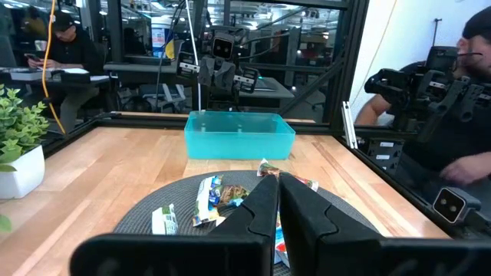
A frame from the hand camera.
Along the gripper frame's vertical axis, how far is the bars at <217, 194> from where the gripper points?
5.8 in down.
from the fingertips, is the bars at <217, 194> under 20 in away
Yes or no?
Yes.
